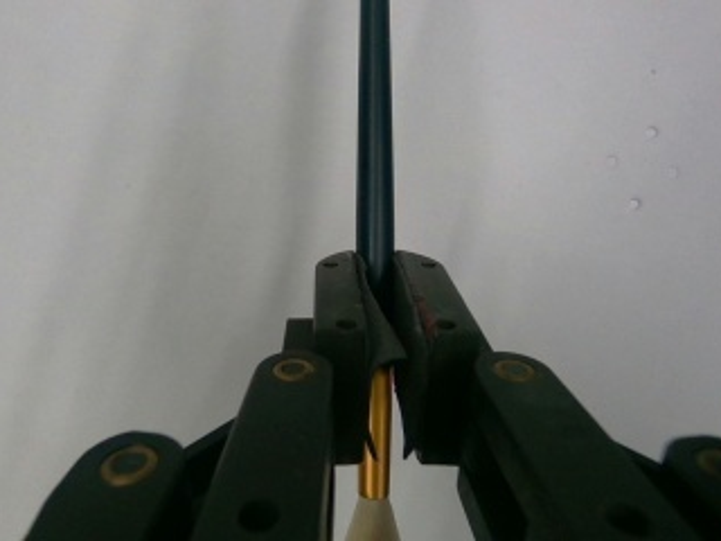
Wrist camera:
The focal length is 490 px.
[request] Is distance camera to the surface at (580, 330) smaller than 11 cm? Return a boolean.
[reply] false
